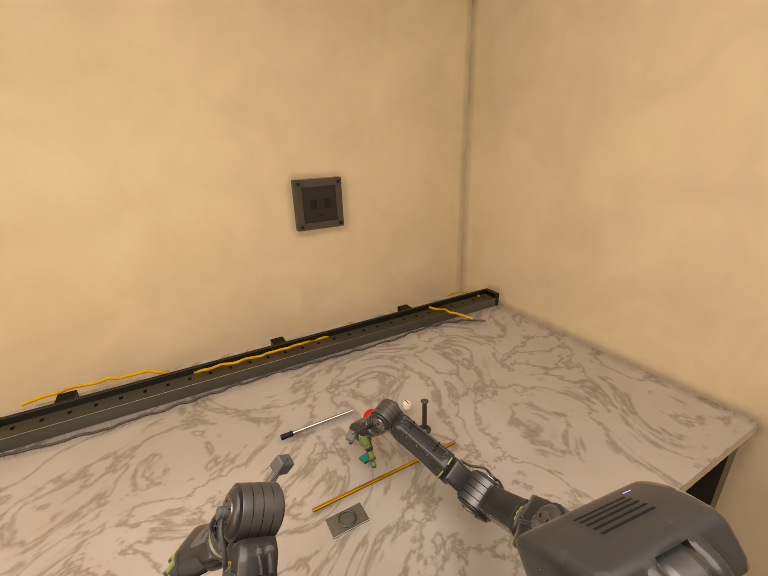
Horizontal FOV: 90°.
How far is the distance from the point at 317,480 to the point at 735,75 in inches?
68.39

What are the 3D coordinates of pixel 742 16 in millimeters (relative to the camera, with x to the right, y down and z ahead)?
(1046, -793, 1119)

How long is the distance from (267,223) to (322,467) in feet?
3.67

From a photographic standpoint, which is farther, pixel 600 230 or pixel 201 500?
pixel 600 230

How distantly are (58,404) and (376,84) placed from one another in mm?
1861

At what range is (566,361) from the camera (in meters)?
1.66

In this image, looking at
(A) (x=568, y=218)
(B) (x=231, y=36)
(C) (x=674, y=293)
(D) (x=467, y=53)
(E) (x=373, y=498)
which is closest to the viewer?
(E) (x=373, y=498)

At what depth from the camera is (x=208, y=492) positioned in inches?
42.78

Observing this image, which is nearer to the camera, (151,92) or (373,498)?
(373,498)

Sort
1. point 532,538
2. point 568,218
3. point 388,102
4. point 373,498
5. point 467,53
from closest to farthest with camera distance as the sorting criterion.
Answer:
point 532,538 → point 373,498 → point 568,218 → point 388,102 → point 467,53

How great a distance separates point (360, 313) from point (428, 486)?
4.021ft

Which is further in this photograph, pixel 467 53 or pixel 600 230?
pixel 467 53

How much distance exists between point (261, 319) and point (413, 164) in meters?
1.15

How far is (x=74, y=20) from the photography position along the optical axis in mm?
1288

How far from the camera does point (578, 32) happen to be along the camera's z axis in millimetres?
1536

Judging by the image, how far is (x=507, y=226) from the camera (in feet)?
6.78

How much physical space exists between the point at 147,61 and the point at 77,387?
1261 mm

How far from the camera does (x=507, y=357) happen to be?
1703 mm

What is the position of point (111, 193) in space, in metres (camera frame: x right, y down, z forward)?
(-1.049, -0.364, 1.476)

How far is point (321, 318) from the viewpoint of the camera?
2.09m

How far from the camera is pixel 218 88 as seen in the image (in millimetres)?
1545

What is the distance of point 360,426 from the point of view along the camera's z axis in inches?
42.63

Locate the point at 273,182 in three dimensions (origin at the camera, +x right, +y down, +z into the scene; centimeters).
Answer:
(-50.6, -48.3, 175.7)
